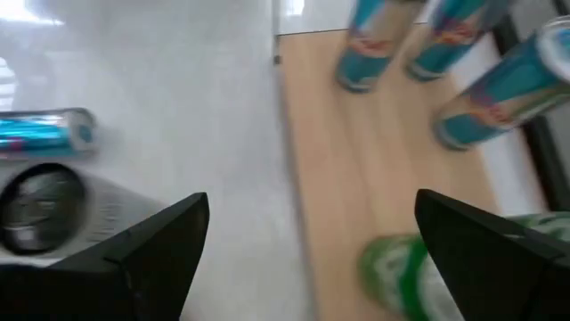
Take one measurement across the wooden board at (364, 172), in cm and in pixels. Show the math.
Physical size ≈ 19.2 cm
Endpoints: (298, 183), (478, 155)
Size in the image = √((478 − 298)² + (183 − 155)²) = 182 px
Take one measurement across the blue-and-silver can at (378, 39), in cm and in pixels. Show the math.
Physical size ≈ 4.4 cm
Endpoints: (351, 23), (395, 50)
Size in the image = √((395 − 351)² + (50 − 23)²) = 52 px
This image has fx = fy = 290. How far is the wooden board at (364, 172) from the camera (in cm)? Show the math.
Depth = focal length × physical size / size in the image = 290 × 19.2 / 182 = 30.6 cm
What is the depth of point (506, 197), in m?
0.334
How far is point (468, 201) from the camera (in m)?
0.287
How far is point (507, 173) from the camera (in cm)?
34.3
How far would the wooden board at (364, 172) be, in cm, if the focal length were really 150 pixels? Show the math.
Depth = focal length × physical size / size in the image = 150 × 19.2 / 182 = 15.8 cm
